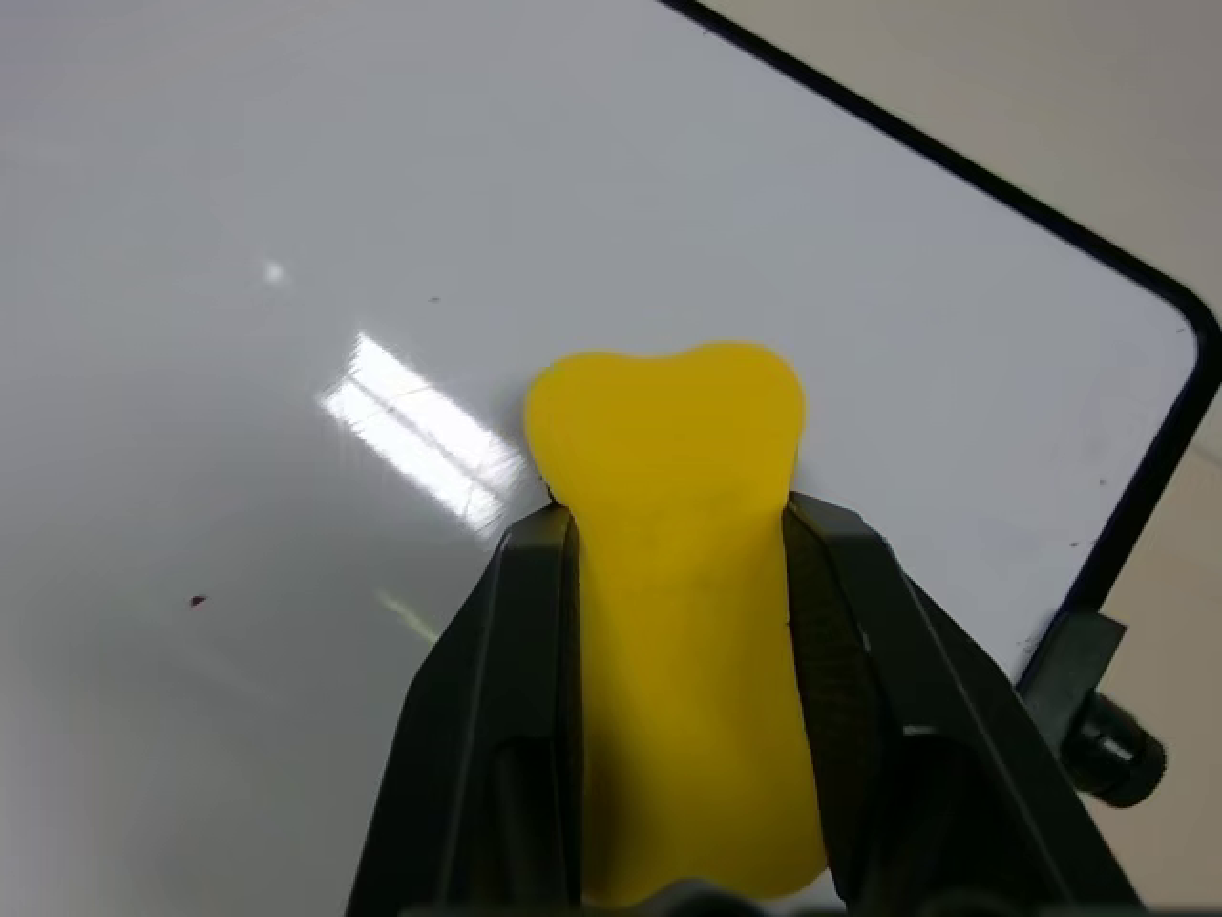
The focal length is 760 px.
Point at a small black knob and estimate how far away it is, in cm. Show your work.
Pixel: (1114, 759)
Edges: (1071, 729), (1155, 785)
Apparent size = sqrt((1155 - 1071)**2 + (785 - 729)**2) = 101 px
Real size ~ 1.4 cm
Depth = focal length * real size / apparent size = 760 * 1.4 / 101 = 10.5 cm
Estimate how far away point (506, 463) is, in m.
0.116
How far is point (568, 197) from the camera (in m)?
0.127
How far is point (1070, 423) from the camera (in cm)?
11.5
